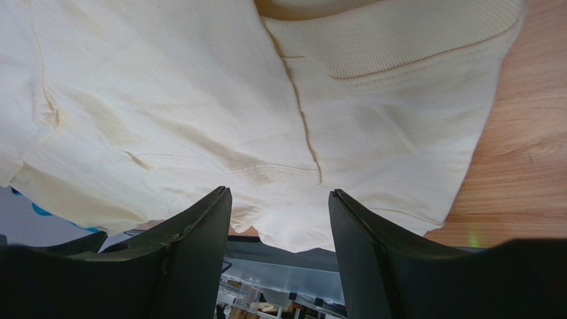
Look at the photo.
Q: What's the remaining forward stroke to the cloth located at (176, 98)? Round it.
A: 7 centimetres
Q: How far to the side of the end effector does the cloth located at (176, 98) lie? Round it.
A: left 7 centimetres
